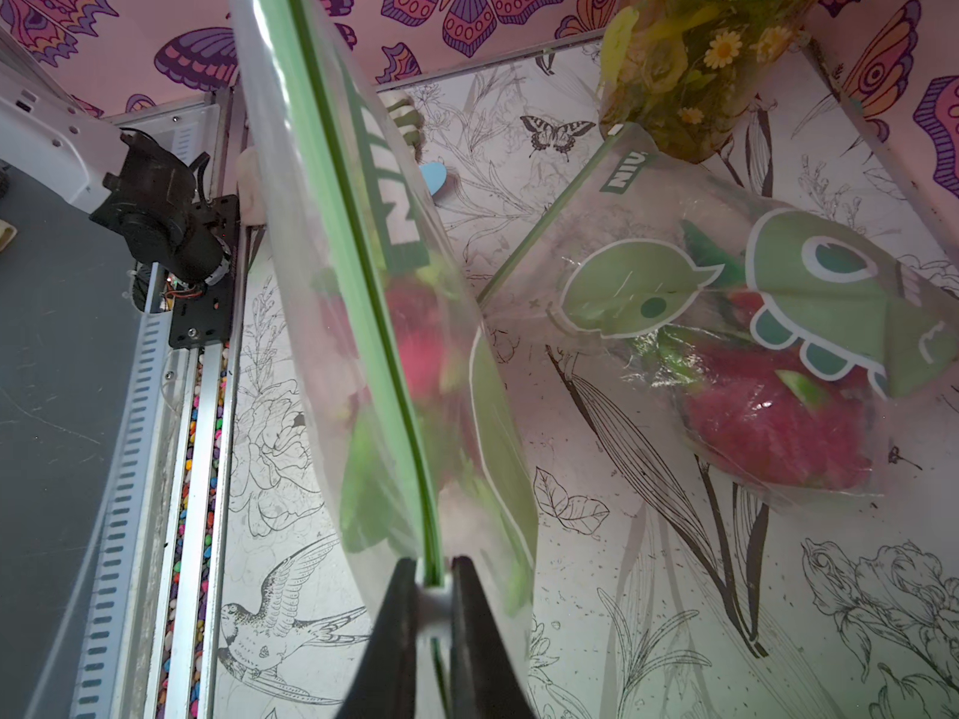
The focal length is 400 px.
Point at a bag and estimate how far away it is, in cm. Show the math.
Pixel: (748, 308)
Endpoints: (669, 408), (794, 209)
Size in the image = √((794 - 669)² + (408 - 209)²) = 235 px
Physical size ≈ 17.3 cm
Depth = focal length × physical size / size in the image = 400 × 17.3 / 235 = 29.4 cm
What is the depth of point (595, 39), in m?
0.56
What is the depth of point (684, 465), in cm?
34.6
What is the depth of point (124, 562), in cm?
38.7
